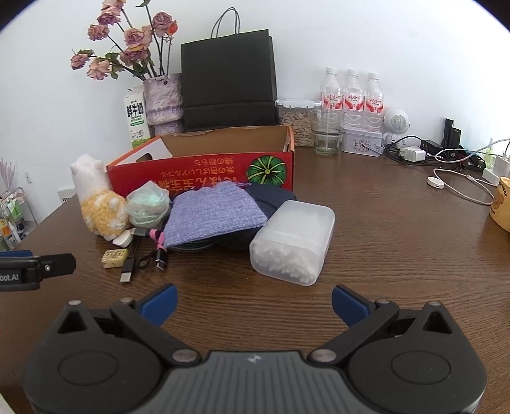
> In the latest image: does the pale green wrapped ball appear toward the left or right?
left
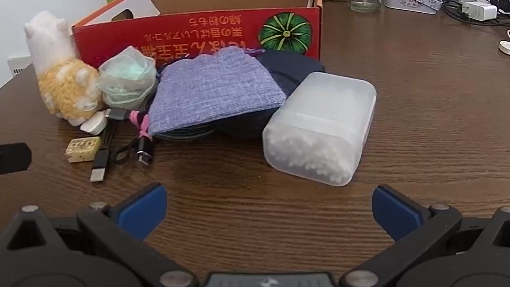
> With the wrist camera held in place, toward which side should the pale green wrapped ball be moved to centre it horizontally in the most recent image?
right
